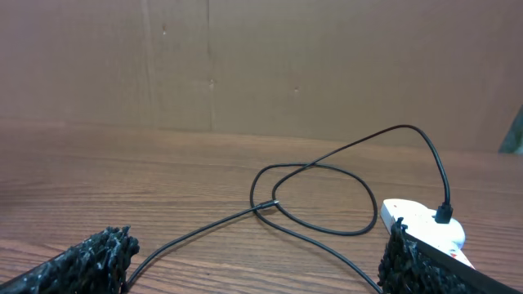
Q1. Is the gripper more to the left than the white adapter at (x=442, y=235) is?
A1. Yes

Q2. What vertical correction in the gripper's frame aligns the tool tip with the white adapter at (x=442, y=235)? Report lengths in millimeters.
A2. Go 132 mm down.

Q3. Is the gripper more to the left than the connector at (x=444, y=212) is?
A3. Yes

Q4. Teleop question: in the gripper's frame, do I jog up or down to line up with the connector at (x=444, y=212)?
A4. It's down.

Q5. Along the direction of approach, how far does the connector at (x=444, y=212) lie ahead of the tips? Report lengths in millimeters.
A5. 158 mm along the approach axis.

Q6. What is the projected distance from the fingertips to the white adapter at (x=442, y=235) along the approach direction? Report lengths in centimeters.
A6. About 14.4 cm, forward only.

